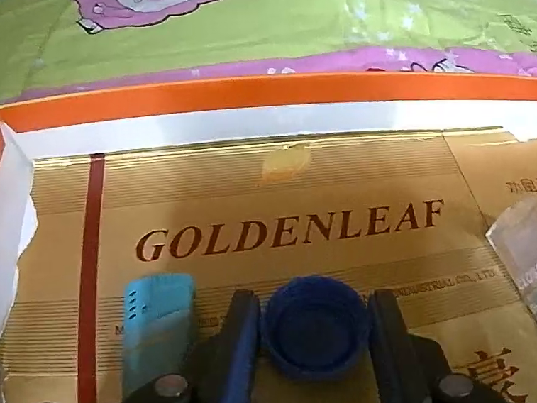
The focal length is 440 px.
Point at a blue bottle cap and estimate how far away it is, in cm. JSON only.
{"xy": [312, 333], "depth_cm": 11.4}
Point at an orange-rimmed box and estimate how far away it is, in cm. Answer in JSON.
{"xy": [294, 86], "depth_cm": 15.4}
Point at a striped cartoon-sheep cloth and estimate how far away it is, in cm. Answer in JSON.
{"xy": [252, 7], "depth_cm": 23.7}
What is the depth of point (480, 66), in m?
0.233
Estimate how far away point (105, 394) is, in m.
0.104
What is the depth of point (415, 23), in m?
0.247
